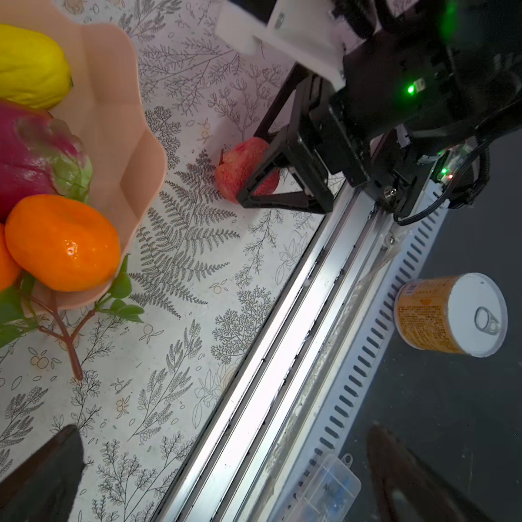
The fruit bowl at pixel (133, 149), left or right of the fingertips, and how much (centimeters)?

7.1 centimeters to the left, roughly.

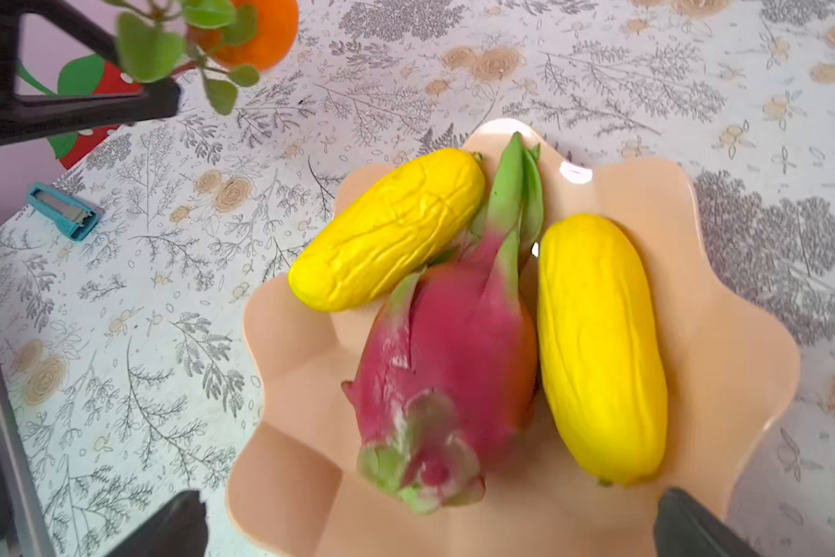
The magenta dragon fruit at pixel (450, 368), left or right of the fingertips, and how much (centimeters)?

1.0 centimeters to the right, roughly.

